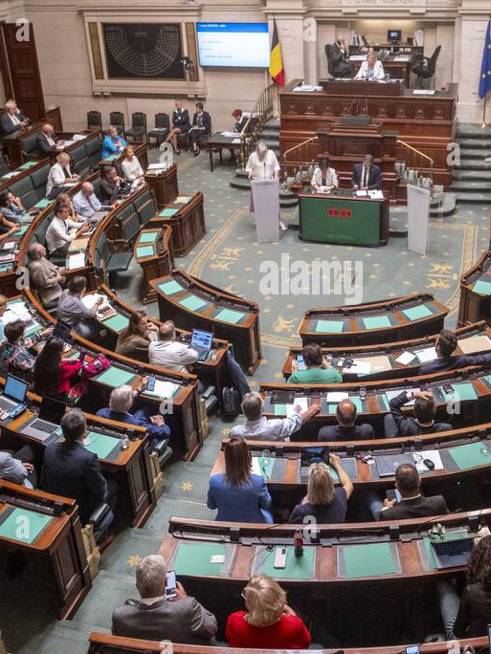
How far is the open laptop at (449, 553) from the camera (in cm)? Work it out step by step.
Edge pixels: (429, 543), (473, 540)
Actual size ≈ 30.4 cm
Size in pixels = √((473 - 429)² + (543 - 540)²) = 44 px
Focal length ≈ 730 px
Depth = focal length · actual size / size in pixels = 730 · 30.4 / 44 = 504.4 cm
